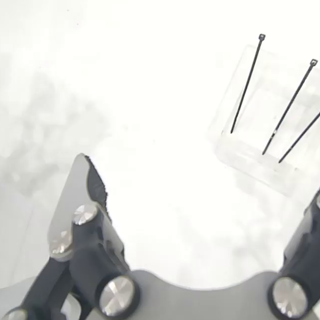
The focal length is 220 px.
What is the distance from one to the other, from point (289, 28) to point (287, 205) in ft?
0.60

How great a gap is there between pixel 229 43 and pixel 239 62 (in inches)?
1.01

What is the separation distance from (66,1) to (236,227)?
0.38m

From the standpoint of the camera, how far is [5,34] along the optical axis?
0.41m

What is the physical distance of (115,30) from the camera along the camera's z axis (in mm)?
303

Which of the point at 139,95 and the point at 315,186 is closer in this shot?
the point at 315,186

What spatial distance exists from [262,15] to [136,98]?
0.18 meters

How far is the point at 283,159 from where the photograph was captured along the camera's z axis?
204 mm

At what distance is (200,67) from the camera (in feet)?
0.81

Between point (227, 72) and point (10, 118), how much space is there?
1.195 feet

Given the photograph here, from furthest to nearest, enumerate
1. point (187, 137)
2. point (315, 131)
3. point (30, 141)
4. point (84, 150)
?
point (30, 141), point (84, 150), point (187, 137), point (315, 131)

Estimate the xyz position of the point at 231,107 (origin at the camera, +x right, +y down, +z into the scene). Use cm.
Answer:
(7.9, -5.7, 23.0)

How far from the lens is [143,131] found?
0.987 ft

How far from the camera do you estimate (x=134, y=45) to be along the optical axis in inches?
11.45

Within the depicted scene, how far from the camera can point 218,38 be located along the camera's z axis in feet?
0.75

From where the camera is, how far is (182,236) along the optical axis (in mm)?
280

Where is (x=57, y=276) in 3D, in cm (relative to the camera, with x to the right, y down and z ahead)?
(-3.2, 3.9, 9.4)

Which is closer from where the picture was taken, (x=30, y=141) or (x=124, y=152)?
(x=124, y=152)

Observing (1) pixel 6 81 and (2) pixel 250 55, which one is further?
(1) pixel 6 81

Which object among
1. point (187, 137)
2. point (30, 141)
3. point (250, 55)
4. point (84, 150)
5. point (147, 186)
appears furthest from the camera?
point (30, 141)

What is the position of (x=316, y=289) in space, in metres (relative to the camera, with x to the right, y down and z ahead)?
(0.044, 0.038, 0.057)

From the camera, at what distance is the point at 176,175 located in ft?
0.92

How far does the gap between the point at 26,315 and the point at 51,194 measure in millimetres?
340
